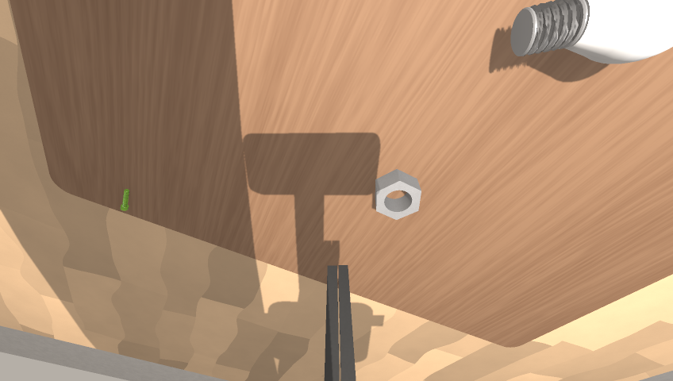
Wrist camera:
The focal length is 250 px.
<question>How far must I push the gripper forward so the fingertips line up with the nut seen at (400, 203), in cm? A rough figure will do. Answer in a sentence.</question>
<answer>That'd be 4 cm.</answer>
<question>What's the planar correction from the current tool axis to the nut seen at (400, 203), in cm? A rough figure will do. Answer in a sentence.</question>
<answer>Go 4 cm right and 2 cm up.</answer>
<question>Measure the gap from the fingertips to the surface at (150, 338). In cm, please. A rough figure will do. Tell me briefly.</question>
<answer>Around 33 cm, I'd say.</answer>
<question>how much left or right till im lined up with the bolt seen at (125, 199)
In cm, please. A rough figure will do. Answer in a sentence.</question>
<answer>It's 15 cm left.</answer>
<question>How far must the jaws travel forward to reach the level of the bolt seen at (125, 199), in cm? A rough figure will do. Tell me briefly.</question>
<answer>6 cm more.</answer>
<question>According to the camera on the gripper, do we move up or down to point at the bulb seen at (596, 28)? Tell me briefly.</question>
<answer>Up, in the image.</answer>
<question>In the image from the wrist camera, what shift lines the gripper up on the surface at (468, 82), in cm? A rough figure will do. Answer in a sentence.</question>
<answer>6 cm right and 9 cm up should do it.</answer>
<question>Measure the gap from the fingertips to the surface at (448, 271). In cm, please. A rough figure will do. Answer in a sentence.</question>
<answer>The surface at (448, 271) is 12 cm away.</answer>
